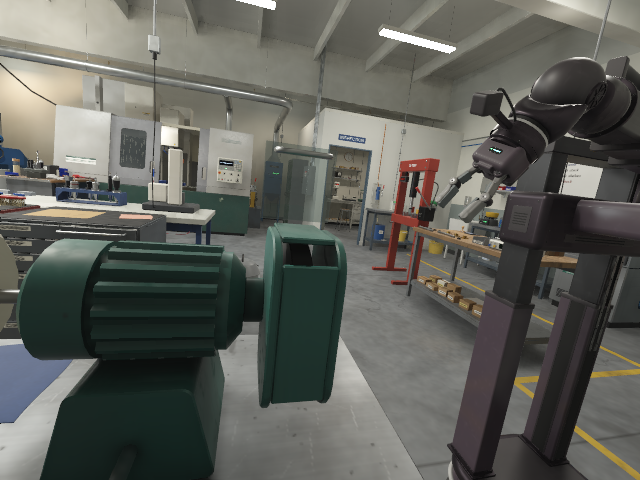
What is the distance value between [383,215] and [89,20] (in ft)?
22.023

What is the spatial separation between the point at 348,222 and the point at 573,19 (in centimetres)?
669.7

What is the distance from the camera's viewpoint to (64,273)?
0.298 metres

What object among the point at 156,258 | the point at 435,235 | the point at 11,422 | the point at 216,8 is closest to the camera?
the point at 156,258

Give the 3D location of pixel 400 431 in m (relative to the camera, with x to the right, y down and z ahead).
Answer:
(0.423, 1.006, 1.533)

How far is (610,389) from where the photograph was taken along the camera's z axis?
6.962 feet

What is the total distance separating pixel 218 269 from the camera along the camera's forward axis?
338mm

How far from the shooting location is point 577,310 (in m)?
1.055

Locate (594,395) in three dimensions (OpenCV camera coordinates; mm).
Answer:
(1908, 1081, 2029)

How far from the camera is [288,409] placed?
1.523 feet

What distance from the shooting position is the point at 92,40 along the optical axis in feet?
17.607

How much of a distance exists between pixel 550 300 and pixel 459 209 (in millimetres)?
2995

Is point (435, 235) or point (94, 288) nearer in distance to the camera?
point (94, 288)

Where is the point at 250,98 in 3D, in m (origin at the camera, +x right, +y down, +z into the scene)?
(-1.304, -2.654, 5.475)

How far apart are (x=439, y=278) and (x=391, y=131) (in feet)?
12.867

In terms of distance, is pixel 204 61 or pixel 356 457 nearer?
pixel 356 457

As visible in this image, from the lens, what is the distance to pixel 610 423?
1.769 meters

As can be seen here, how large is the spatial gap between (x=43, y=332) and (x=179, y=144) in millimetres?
6846

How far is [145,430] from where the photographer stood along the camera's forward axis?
12.44 inches

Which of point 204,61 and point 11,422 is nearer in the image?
point 11,422

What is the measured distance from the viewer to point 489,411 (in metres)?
0.982

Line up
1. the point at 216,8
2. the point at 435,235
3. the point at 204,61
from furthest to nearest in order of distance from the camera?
the point at 204,61 > the point at 216,8 > the point at 435,235

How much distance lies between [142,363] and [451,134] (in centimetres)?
744.4
